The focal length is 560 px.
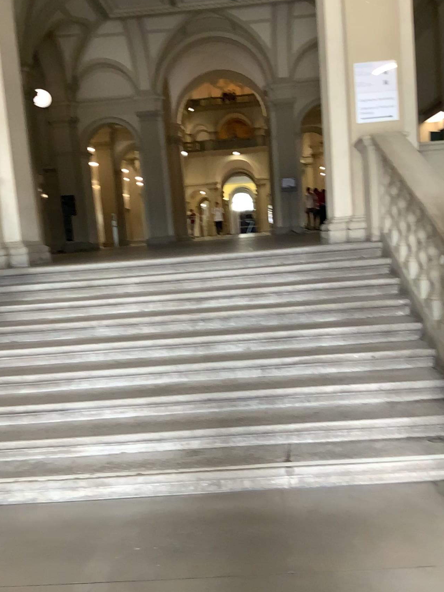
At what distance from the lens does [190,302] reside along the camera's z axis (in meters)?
5.00

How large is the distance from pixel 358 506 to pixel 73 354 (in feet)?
8.32

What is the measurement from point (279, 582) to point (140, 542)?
0.78 metres

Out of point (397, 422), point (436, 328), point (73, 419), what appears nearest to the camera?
point (397, 422)

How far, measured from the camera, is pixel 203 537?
9.33ft

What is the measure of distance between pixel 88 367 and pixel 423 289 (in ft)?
8.81

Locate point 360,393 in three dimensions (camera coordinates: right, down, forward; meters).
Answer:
(0.95, 0.67, 3.82)

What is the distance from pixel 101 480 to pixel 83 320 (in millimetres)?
1820

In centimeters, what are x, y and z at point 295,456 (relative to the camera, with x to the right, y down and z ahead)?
(45, 99, 345)

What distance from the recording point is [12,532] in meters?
3.05

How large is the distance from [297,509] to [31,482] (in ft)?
5.46

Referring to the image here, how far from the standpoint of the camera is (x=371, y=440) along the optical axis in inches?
137

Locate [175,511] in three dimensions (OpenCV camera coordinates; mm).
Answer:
(-262, 1203, 3137)

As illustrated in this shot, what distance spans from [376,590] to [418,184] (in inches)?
116

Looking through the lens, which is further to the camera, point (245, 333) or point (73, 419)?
point (245, 333)

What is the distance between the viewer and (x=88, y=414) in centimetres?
387

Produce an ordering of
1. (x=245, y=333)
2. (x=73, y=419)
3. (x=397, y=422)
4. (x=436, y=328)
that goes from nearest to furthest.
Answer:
1. (x=397, y=422)
2. (x=73, y=419)
3. (x=436, y=328)
4. (x=245, y=333)

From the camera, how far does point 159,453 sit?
3.57m

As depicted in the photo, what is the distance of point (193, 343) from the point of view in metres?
4.55

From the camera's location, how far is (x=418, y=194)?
4292 millimetres

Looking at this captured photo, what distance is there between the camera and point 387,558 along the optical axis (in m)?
2.55
